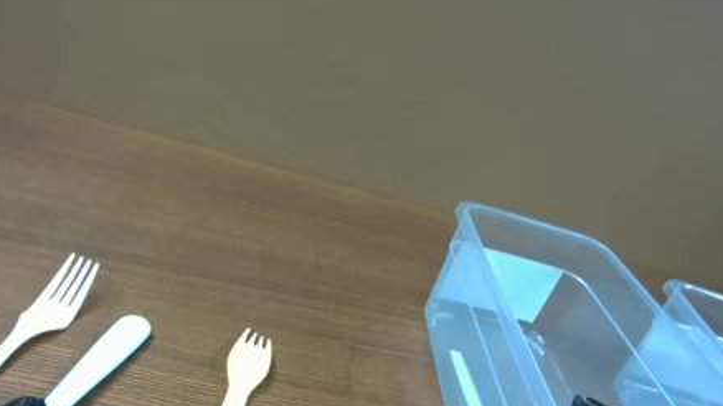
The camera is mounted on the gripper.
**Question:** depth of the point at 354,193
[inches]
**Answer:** approximately 24.6 inches

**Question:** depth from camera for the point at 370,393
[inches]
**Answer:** approximately 13.8 inches

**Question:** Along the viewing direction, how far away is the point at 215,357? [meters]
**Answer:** approximately 0.329 meters

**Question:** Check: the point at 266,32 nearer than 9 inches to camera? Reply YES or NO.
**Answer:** NO

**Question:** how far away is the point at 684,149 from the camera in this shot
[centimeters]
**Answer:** approximately 65.2 centimeters

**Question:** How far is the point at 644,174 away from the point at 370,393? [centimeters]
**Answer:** approximately 47.8 centimeters

